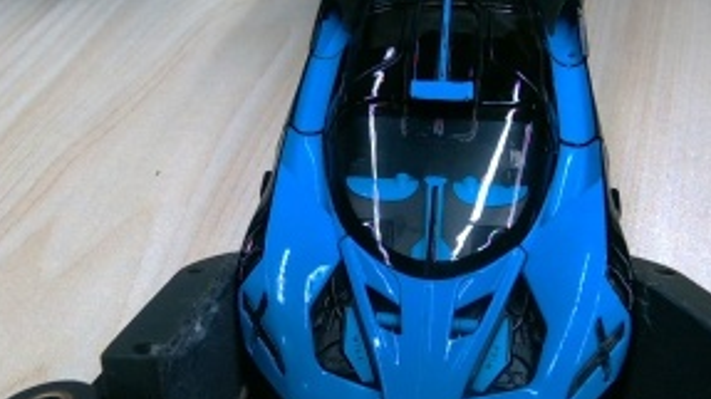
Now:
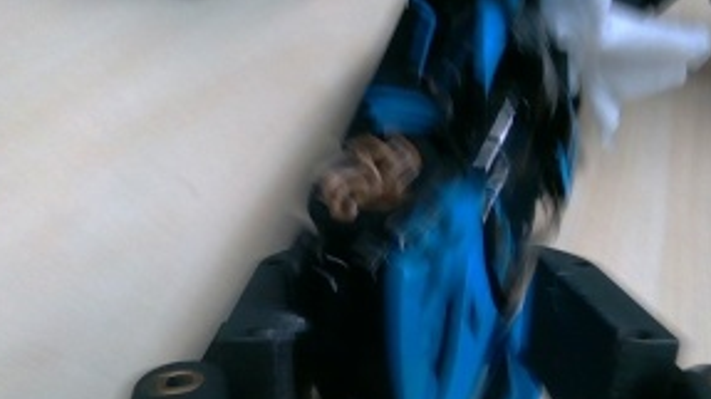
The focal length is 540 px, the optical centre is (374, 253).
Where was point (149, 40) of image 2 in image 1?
[99, 31]
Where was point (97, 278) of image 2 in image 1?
[71, 286]
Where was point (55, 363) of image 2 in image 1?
[40, 378]
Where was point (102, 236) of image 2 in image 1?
[72, 243]
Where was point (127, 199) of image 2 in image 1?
[92, 199]
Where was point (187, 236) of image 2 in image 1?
[152, 221]
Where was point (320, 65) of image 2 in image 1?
out of view
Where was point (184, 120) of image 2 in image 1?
[140, 102]
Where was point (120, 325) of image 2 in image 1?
[96, 328]
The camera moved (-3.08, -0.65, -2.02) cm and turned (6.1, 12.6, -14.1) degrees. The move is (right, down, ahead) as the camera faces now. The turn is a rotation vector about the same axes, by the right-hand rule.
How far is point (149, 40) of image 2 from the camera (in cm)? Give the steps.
In image 1: (99, 31)
Lens distortion: small
Without the rotation = (99, 31) rotated by (-6.1, -12.6, 14.1) degrees = (13, -9)
Parallax in x = 13 - 149 = -136 px
Pixels from centre = 13 - 374 = -361 px
Depth = (focal length * move right - pixels from centre * move ahead) / parallax = (540 * (-3.08) - (-361) * (-2.02)) / (-136) = (-1663.2 - 729.22) / (-136) = -2392.42 / (-136) = 17.6 cm
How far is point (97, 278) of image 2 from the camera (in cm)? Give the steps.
In image 1: (71, 286)
Lens distortion: small
Without the rotation = (71, 286) rotated by (-6.1, -12.6, 14.1) degrees = (-118, 250)
Parallax in x = -118 - 97 = -215 px
Pixels from centre = -118 - 374 = -492 px
Depth = (focal length * move right - pixels from centre * move ahead) / parallax = (540 * (-3.08) - (-492) * (-2.02)) / (-215) = (-1663.2 - 993.84) / (-215) = -2657.04 / (-215) = 12.4 cm
